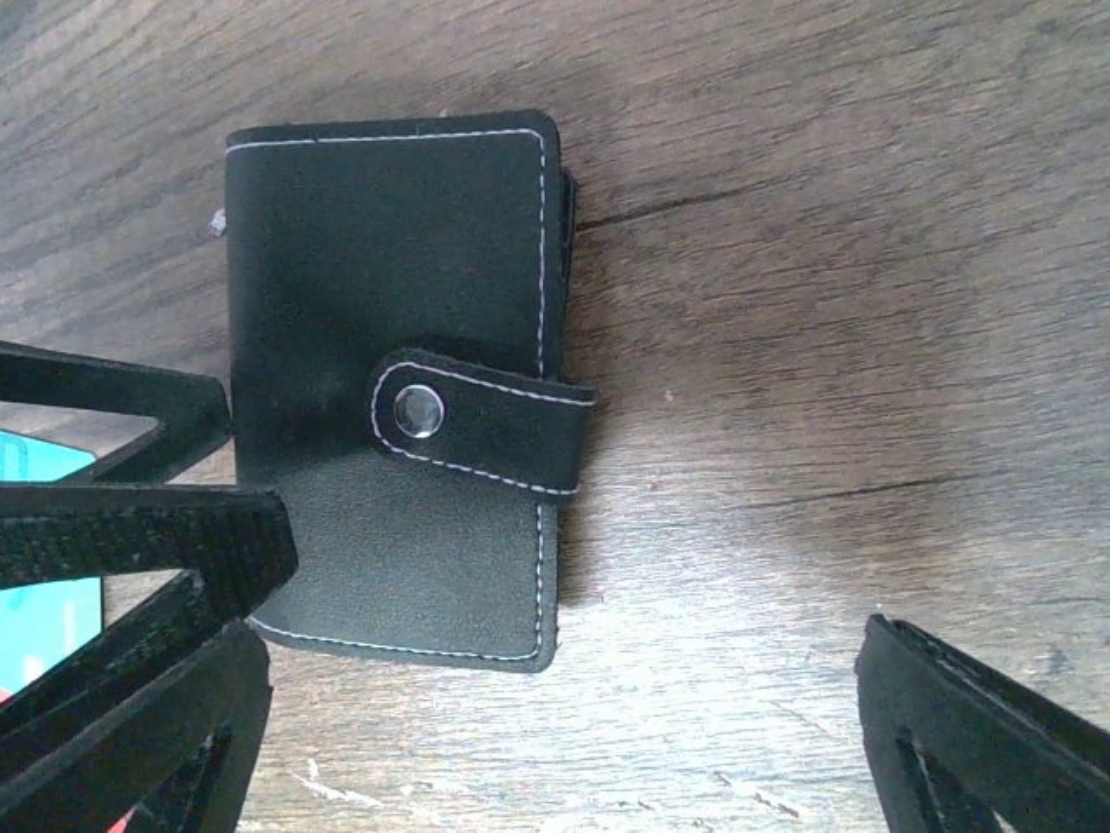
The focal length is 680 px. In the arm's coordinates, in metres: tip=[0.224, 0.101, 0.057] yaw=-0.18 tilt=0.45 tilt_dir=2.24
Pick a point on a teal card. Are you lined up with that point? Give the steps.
Teal card: at (47, 620)
Where the gripper would land: (639, 553)
Gap right in the picture ≈ -0.182 m
Gap up in the picture ≈ -0.043 m
Picture right, in the arm's axes = (cos(yaw), sin(yaw)) = (cos(-0.18), sin(-0.18)) = (0.984, -0.179)
Picture up, in the arm's axes = (-sin(yaw), cos(yaw)) = (0.179, 0.984)
Move = gap right · picture right + gap up · picture up = -0.182 · (0.984, -0.179) + (-0.043) · (0.179, 0.984) = (-0.187, -0.010) m
Target = tip + move = (0.224, 0.101) + (-0.187, -0.010) = (0.037, 0.091) m
Distance to move = √((-0.187)² + (-0.010)²) = 0.187 m
Lined up (within 0.02 m)? 0.187 ≥ 0.02, so no
